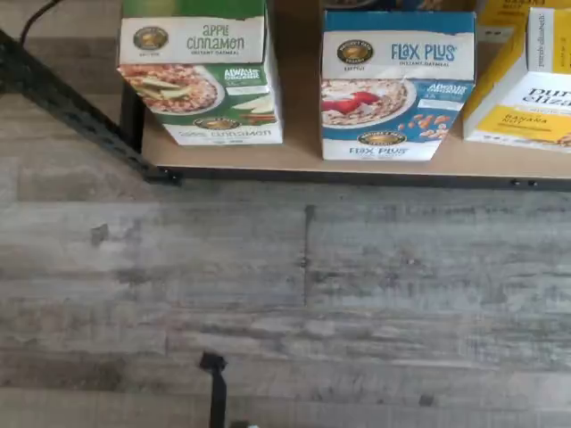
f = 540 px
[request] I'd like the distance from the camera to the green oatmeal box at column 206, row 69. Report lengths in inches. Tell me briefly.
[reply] 17.8 inches or so.
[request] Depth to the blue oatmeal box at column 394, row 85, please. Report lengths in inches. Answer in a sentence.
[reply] That's 17.6 inches.
